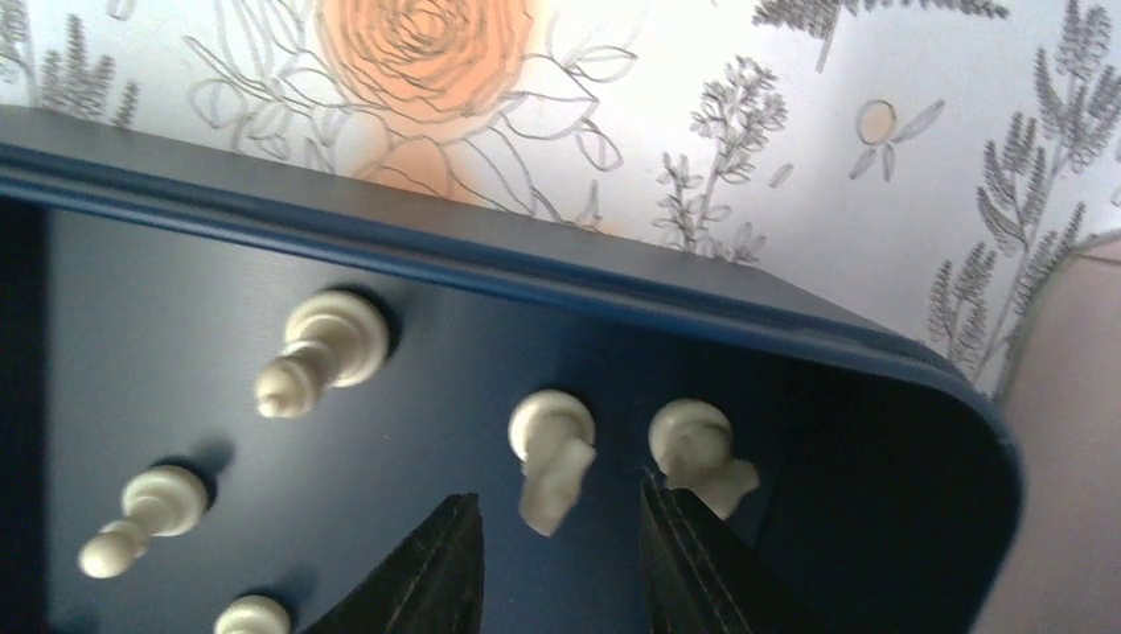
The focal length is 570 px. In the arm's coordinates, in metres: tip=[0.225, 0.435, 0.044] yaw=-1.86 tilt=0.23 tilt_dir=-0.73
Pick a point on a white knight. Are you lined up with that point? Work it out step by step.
White knight: pixel (550, 464)
Going straight down, the gripper lands at: (573, 515)
Gap right in the image ≈ -0.003 m
Gap up in the image ≈ 0.007 m
Image right, in the arm's axes = (cos(yaw), sin(yaw)) = (cos(-1.86), sin(-1.86)) = (-0.285, -0.958)
Image up, in the arm's axes = (-sin(yaw), cos(yaw)) = (0.958, -0.285)
Move = gap right · image right + gap up · image up = -0.003 · (-0.285, -0.958) + 0.007 · (0.958, -0.285) = (0.008, 0.001) m
New position = tip + move = (0.225, 0.435) + (0.008, 0.001) = (0.233, 0.436) m
Length of the move = √(0.008² + 0.001²) = 0.008 m
Lined up (within 0.02 m)? 0.008 < 0.02, so yes
